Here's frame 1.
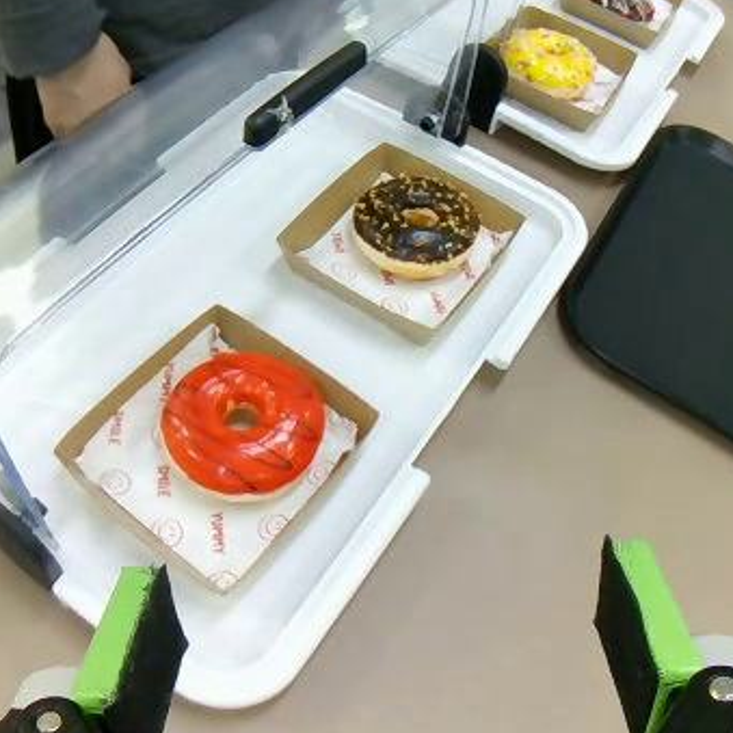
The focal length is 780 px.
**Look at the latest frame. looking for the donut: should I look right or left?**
Left

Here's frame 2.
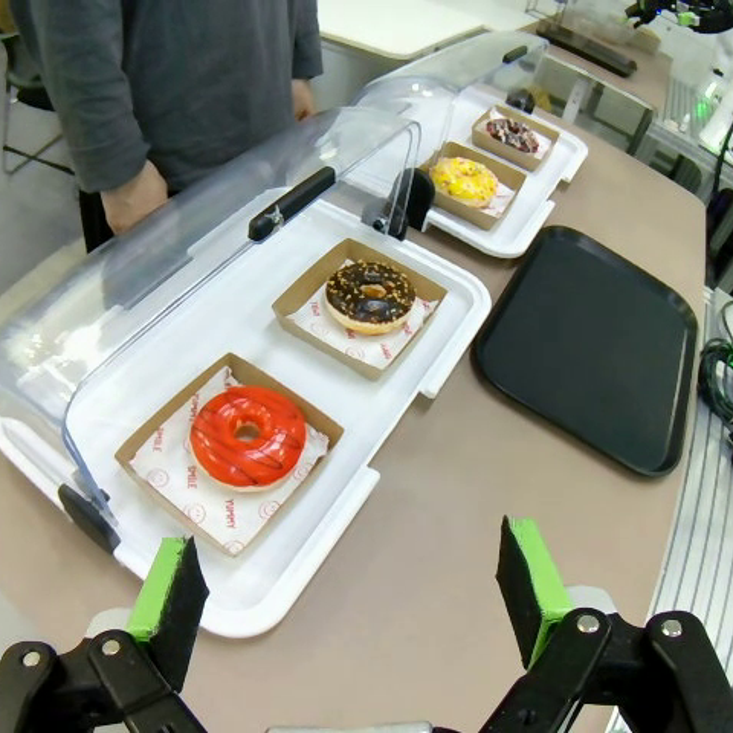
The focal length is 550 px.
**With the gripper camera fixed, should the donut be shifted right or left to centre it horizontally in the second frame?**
Right

